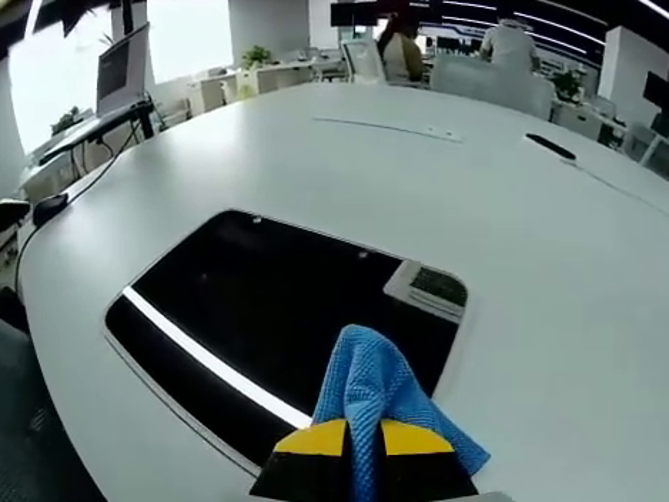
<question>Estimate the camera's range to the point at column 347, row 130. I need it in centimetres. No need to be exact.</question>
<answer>49</answer>
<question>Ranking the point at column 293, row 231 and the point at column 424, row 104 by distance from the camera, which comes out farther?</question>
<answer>point at column 424, row 104</answer>
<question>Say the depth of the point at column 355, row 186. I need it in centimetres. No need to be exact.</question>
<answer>31</answer>
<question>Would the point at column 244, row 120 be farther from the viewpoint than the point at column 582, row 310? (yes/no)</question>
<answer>yes</answer>
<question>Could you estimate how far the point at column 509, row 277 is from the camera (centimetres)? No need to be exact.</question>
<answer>20</answer>
